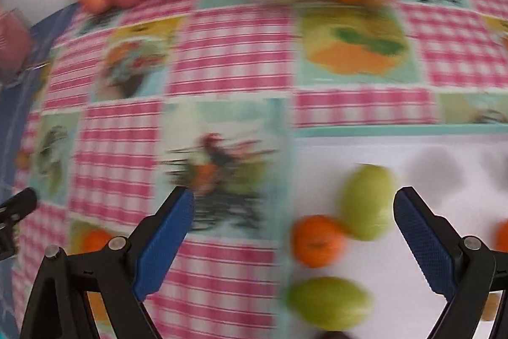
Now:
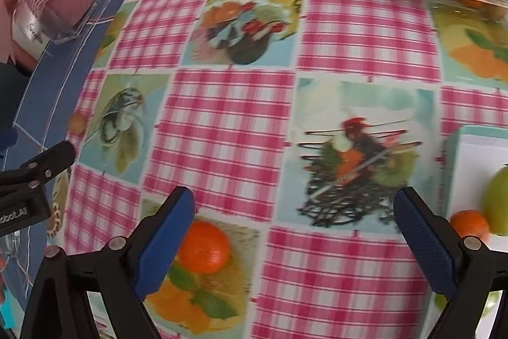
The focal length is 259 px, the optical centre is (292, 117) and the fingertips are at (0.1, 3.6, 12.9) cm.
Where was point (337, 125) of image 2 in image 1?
[193, 142]
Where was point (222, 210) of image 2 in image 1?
[117, 221]
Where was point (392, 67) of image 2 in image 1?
[245, 82]
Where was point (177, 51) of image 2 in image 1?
[87, 91]
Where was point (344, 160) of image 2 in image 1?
[200, 173]
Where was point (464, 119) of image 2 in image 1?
[319, 121]
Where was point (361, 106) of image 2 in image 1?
[213, 123]
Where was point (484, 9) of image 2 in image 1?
[361, 2]
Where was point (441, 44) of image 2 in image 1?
[303, 50]
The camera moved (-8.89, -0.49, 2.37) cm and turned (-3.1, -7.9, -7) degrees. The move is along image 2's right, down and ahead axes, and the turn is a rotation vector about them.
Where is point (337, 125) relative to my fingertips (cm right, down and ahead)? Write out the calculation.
Match in image 1: (193, 142)
Lens distortion: small
Without the rotation = (193, 142) rotated by (3.1, 7.9, 7) degrees = (231, 118)
Disparity in x = 231 - 337 = -106 px
Pixels from centre = 231 - 292 = -61 px
Depth = (focal length * move right - pixels from centre * move ahead) / disparity = (259 * (-8.89) - (-61) * 2.37) / (-106) = (-2302.51 - (-144.57)) / (-106) = -2157.94 / (-106) = 20.4 cm
Right of the camera = (x - centre x) * depth / focal length = (337 - 292) * 20.4 / 259 = 3.5 cm
Down from the camera = (y - centre y) * depth / focal length = (125 - 117) * 20.4 / 259 = 0.6 cm
From the fingertips = (right, down, depth) - fingertips = (3.5, 0.6, 20.4) - (0.1, 3.6, 12.9) = (3.4, -3.0, 7.5) cm
Would the fingertips close on that exact spot? no
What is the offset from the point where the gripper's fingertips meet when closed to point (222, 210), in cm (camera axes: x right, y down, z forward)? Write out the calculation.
Match in image 1: (117, 221)
Lens distortion: too large to triangulate
Depth by eye: about 18.4 cm
Right of the camera: about -5.3 cm
Down from the camera: about 7.1 cm
From the fingertips = (right, down, depth) - fingertips = (-5.3, 7.1, 18.4) - (0.1, 3.6, 12.9) = (-5.4, 3.5, 5.5) cm
Would the fingertips close on that exact spot? no
